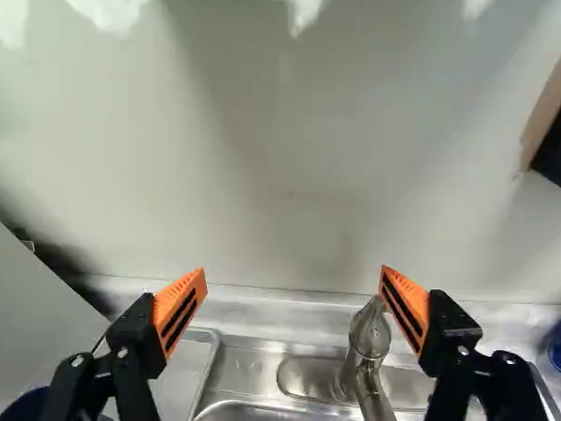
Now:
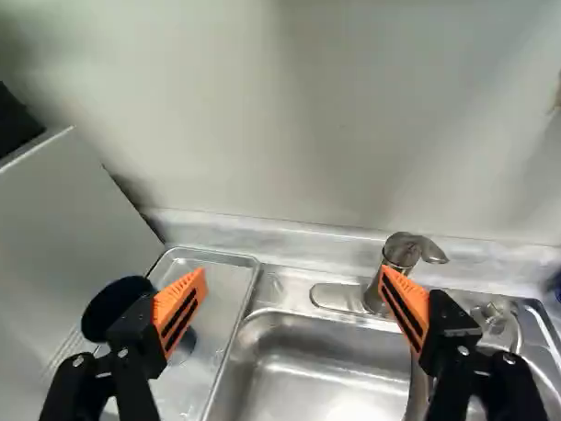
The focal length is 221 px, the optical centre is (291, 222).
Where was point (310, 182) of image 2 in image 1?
[268, 248]
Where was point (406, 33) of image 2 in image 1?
[346, 103]
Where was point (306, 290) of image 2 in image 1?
[273, 370]
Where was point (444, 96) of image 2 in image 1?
[398, 163]
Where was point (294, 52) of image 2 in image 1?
[228, 123]
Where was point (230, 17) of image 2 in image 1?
[152, 88]
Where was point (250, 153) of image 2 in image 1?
[197, 221]
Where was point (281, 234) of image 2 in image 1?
[243, 303]
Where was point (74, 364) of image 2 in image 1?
on the gripper
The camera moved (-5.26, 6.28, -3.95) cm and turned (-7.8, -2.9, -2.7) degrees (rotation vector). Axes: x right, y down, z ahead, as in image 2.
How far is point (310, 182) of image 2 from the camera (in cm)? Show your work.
Match in image 1: (268, 248)
Lens distortion: small
Without the rotation = (268, 248) rotated by (7.8, 2.9, 2.7) degrees = (279, 217)
Disparity in y = 217 - 182 = 35 px
Pixels from centre = 217 - 222 = -5 px
Depth = (focal length · move down - pixels from centre · move ahead) / disparity = (221 · 6.28 - (-5) · (-3.95)) / 35 = (1387.88 - 19.75) / 35 = 1368.13 / 35 = 39.1 cm
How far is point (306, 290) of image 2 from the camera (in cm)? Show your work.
Match in image 1: (273, 370)
Lens distortion: small
Without the rotation = (273, 370) rotated by (7.8, 2.9, 2.7) degrees = (279, 329)
Disparity in y = 329 - 290 = 39 px
Pixels from centre = 329 - 222 = 107 px
Depth = (focal length · move down - pixels from centre · move ahead) / disparity = (221 · 6.28 - 107 · (-3.95)) / 39 = (1387.88 - (-422.65)) / 39 = 1810.53 / 39 = 46.4 cm
